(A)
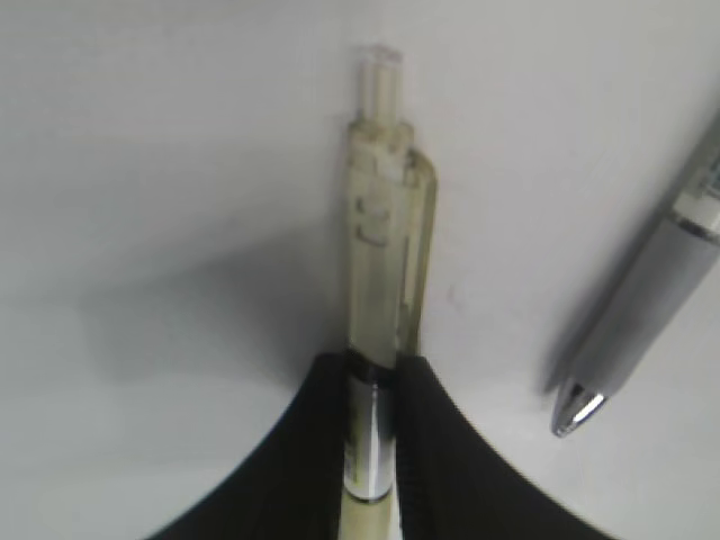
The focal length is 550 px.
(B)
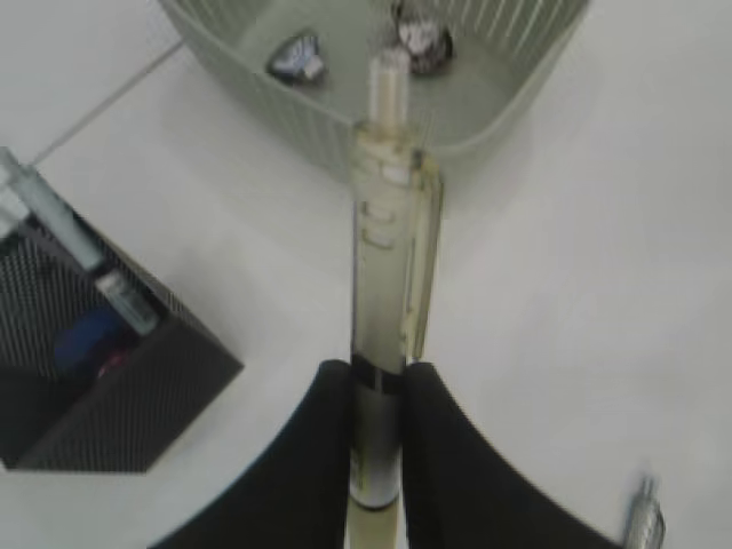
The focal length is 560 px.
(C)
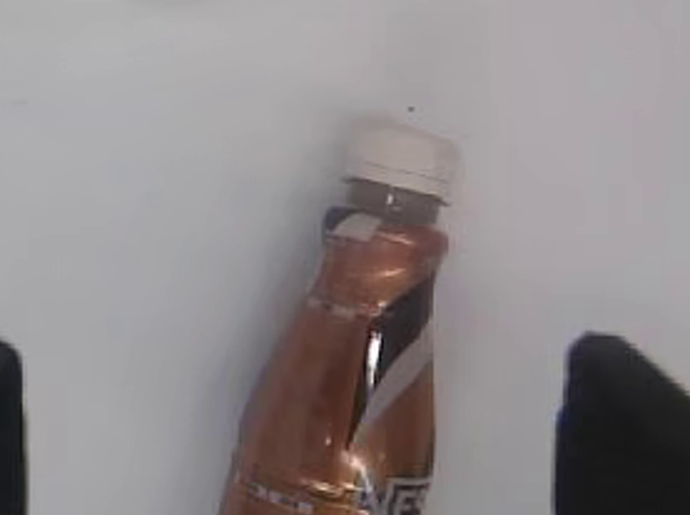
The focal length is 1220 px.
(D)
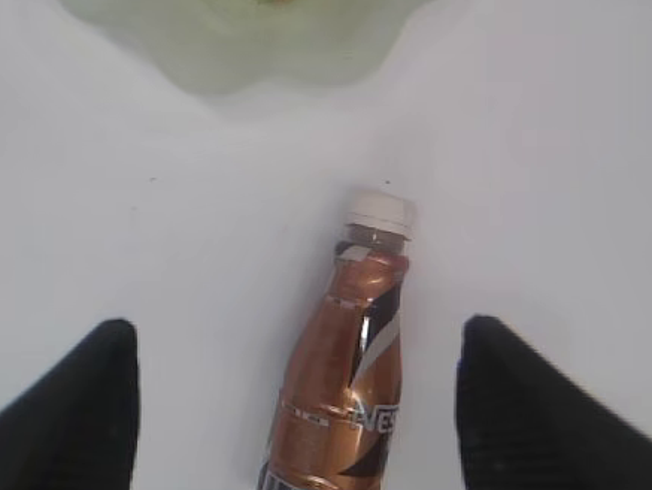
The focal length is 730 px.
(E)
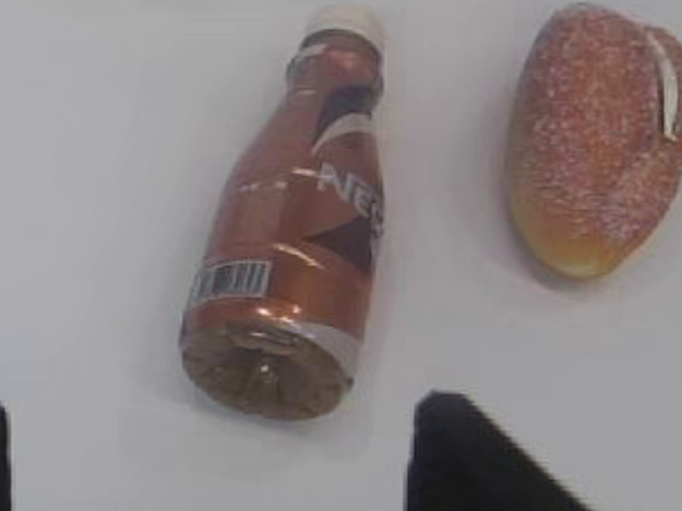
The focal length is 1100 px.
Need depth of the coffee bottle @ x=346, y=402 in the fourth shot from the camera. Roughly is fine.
Its depth is about 0.34 metres.

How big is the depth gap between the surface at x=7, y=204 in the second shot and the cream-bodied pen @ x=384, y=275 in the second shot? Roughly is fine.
Roughly 0.25 metres farther from the camera.

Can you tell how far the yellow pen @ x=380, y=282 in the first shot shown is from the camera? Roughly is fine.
Depth: 0.09 metres.

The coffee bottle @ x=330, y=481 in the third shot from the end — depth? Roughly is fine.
Roughly 0.35 metres from the viewpoint.

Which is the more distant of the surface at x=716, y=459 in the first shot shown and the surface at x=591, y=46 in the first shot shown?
The surface at x=716, y=459 in the first shot shown is deeper.

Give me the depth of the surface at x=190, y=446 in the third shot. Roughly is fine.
Its depth is about 0.40 metres.

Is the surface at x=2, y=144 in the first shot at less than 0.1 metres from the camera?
yes

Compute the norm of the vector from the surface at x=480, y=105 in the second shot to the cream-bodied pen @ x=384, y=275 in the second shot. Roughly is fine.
About 0.29 metres.

